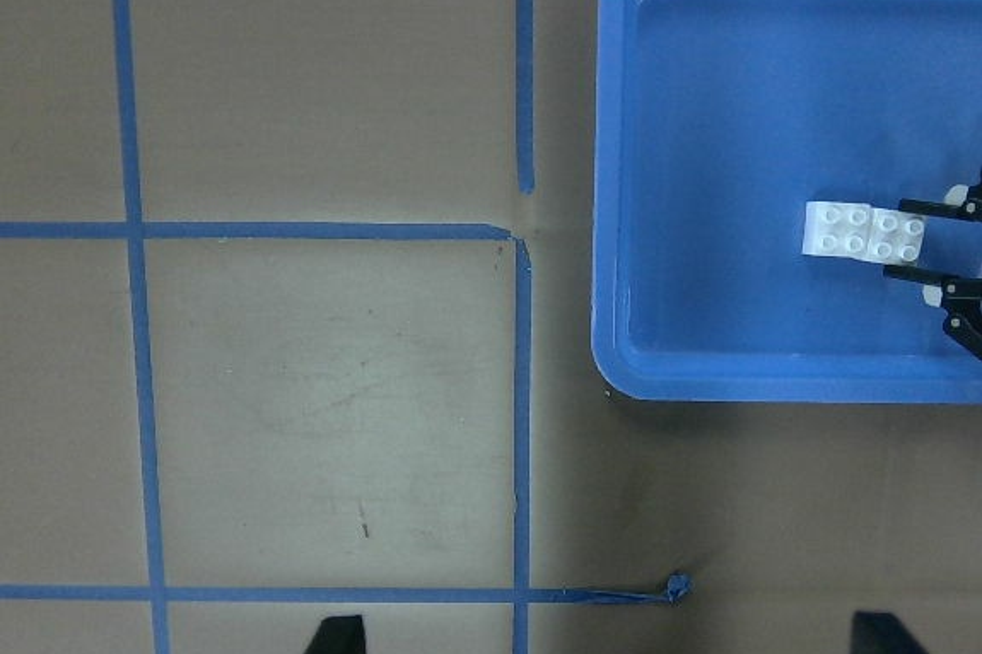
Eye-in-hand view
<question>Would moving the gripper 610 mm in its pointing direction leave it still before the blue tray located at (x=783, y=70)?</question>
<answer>no</answer>
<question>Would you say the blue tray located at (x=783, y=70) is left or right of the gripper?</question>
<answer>right</answer>
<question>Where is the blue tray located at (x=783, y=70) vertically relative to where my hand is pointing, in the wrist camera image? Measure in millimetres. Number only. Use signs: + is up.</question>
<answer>184</answer>
